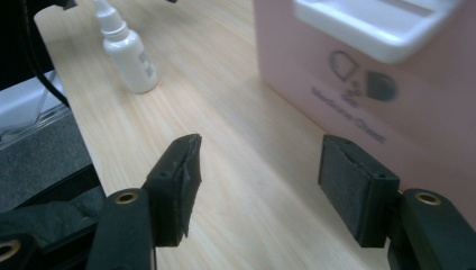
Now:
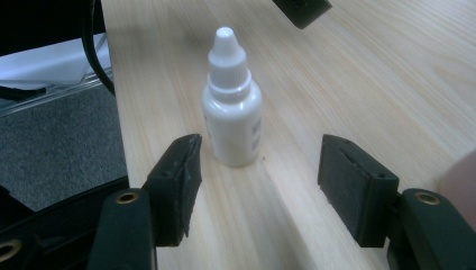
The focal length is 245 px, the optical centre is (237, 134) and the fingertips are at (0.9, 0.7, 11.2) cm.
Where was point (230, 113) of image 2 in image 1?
[121, 46]
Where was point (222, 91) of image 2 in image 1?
[110, 33]
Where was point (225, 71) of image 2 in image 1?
[106, 20]
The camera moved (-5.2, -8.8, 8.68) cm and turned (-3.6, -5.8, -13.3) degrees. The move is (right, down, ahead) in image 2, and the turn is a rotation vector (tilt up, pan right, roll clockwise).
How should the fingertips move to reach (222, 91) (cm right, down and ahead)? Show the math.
Match in image 1: (110, 33)
Lens distortion: small
With the camera's turn undone = (110, 33) rotated by (3.6, 5.8, 13.3) degrees = (164, -5)
Disparity in y = -5 − 91 = -96 px
Pixels from centre = -5 − 134 = -139 px
Depth = (focal length × move down − pixels from centre × move ahead) ÷ disparity = (245 × (-8.8) − (-139) × 8.68) ÷ (-96) = (-2156 − (-1206.52)) ÷ (-96) = -949.48 ÷ (-96) = 9.9 cm
Right of the camera = (x − centre x) × depth ÷ focal length = (222 − 237) × 9.9 ÷ 245 = -0.6 cm
Down from the camera = (y − centre y) × depth ÷ focal length = (91 − 134) × 9.9 ÷ 245 = -1.7 cm
Offset = (right, down, depth) − fingertips = (-0.6, -1.7, 9.9) − (0.9, 0.7, 11.2) = (-1.5, -2.4, -1.3) cm
Between the fingers? no
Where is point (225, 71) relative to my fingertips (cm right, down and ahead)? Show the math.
Match in image 1: (106, 20)
Lens distortion: small
With the camera's turn undone = (106, 20) rotated by (3.6, 5.8, 13.3) degrees = (163, -18)
Disparity in y = -18 − 71 = -89 px
Pixels from centre = -18 − 134 = -152 px
Depth = (focal length × move down − pixels from centre × move ahead) ÷ disparity = (245 × (-8.8) − (-152) × 8.68) ÷ (-89) = (-2156 − (-1319.36)) ÷ (-89) = -836.64 ÷ (-89) = 9.4 cm
Right of the camera = (x − centre x) × depth ÷ focal length = (225 − 237) × 9.4 ÷ 245 = -0.5 cm
Down from the camera = (y − centre y) × depth ÷ focal length = (71 − 134) × 9.4 ÷ 245 = -2.4 cm
Offset = (right, down, depth) − fingertips = (-0.5, -2.4, 9.4) − (0.9, 0.7, 11.2) = (-1.4, -3.1, -1.8) cm
Between the fingers? no
